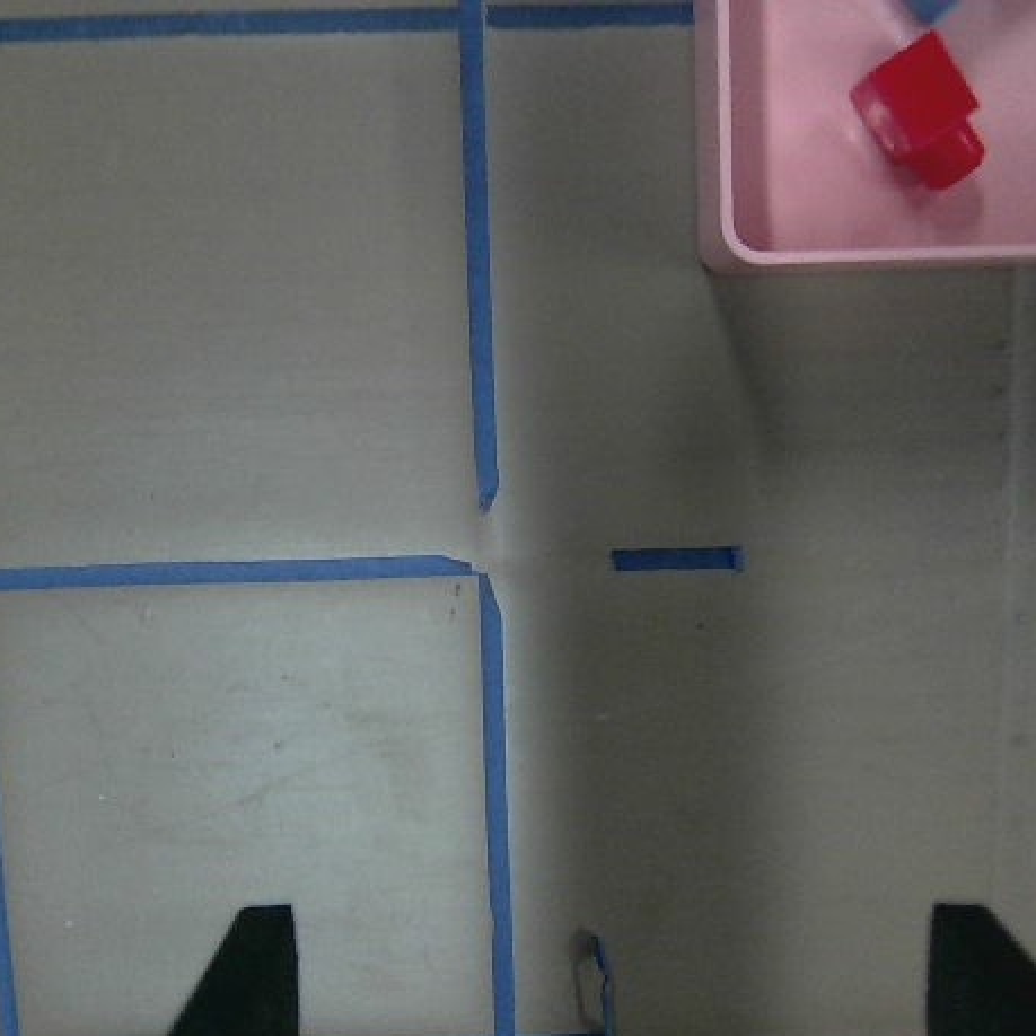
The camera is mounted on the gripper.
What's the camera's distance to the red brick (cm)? around 42.3 centimetres
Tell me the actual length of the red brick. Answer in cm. around 5.9 centimetres
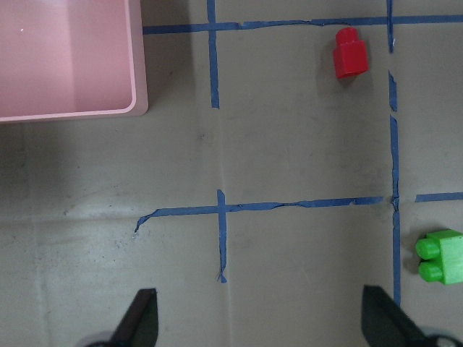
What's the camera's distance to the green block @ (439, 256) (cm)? around 43.7 centimetres
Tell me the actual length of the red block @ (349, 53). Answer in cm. around 6.1 centimetres
